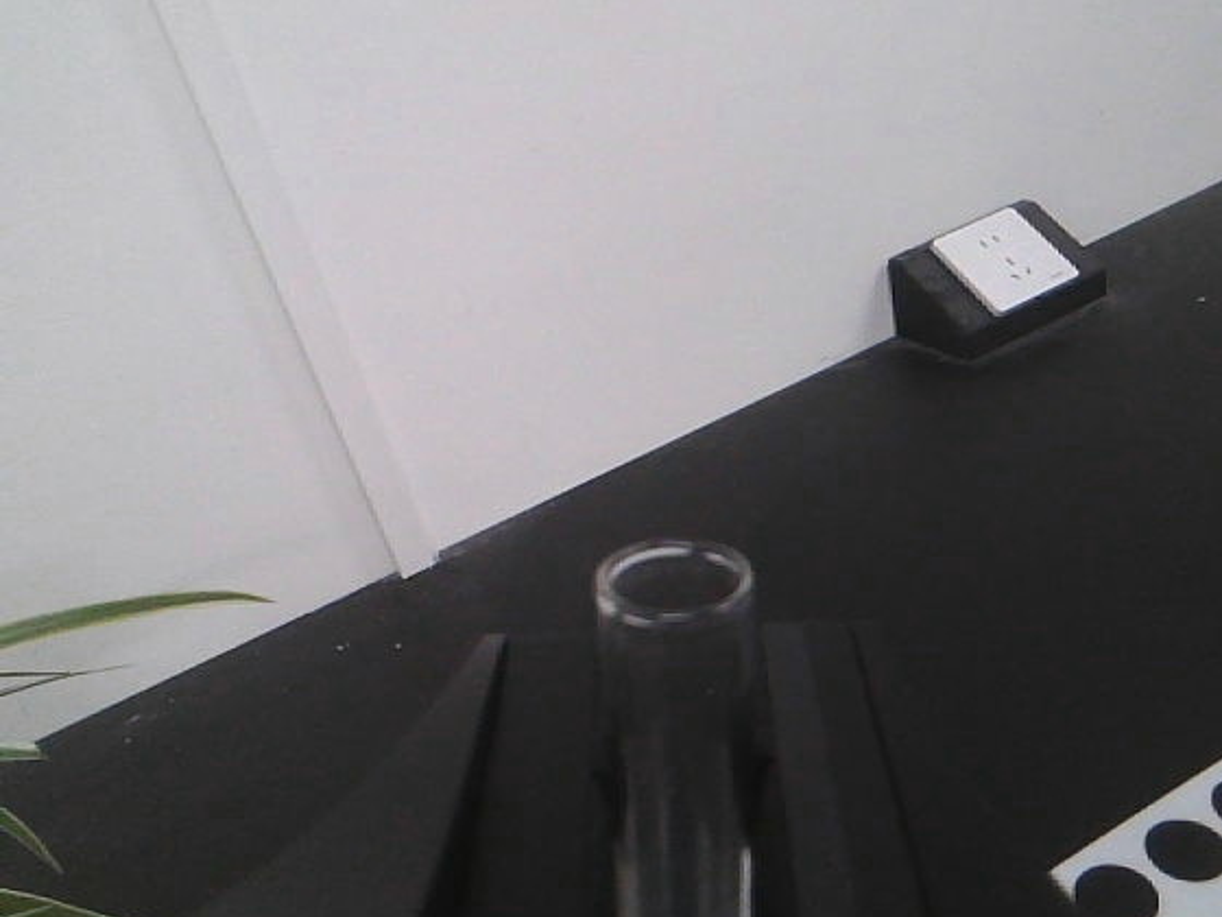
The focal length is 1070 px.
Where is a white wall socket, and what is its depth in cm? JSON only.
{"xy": [996, 256], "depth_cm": 85.6}
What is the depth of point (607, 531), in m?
0.730
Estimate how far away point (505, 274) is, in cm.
71.7
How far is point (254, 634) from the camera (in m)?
0.712
